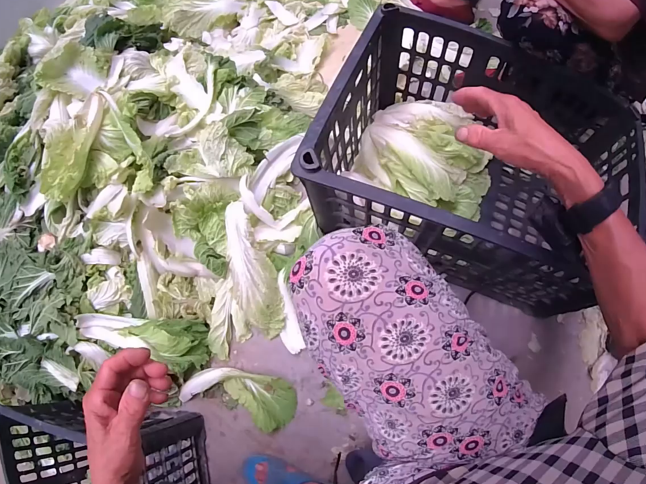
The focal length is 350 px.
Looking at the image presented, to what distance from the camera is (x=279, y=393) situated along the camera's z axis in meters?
0.602

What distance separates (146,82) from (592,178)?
786 mm

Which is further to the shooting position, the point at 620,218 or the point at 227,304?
the point at 227,304

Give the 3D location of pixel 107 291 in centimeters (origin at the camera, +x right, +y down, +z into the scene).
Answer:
(-40.3, 8.9, 55.6)

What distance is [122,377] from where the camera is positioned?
248 millimetres

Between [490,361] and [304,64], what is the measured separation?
757 mm

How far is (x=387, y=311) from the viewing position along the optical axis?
0.866 feet

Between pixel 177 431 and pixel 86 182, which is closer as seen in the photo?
pixel 177 431

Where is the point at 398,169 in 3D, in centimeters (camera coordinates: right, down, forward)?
(12.8, -12.5, 57.9)

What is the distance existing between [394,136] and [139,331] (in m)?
0.580

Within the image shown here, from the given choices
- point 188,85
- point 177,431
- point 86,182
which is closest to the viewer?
point 177,431

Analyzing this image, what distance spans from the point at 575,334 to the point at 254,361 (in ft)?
2.133

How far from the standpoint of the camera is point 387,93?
633 millimetres

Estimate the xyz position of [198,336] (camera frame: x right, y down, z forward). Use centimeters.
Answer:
(-23.5, 17.7, 61.3)

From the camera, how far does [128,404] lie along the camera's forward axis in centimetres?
22.7

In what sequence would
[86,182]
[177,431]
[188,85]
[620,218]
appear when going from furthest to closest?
[188,85], [86,182], [177,431], [620,218]

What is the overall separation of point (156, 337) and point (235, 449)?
0.261 metres

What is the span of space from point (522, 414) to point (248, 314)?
47.2cm

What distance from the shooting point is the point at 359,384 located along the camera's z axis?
0.290m

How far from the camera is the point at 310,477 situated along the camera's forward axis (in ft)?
1.780

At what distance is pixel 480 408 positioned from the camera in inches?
9.92

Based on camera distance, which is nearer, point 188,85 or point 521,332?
point 521,332

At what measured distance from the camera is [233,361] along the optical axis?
62.4cm
